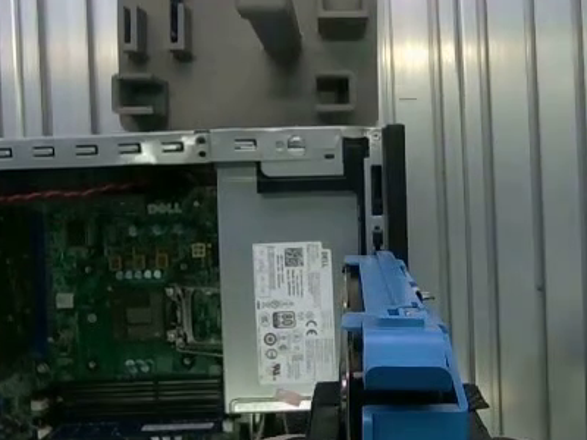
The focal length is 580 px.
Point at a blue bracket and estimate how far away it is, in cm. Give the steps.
Position in the image: (414, 434)
Endpoints: (364, 396), (460, 387)
Apparent size = √((460 - 364)² + (396 - 387)²) = 96 px
True size ≈ 2.0 cm
Depth = focal length × true size / apparent size = 580 × 2.0 / 96 = 12.1 cm
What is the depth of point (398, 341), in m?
0.124
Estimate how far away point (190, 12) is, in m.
0.466
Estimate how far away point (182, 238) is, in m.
0.456
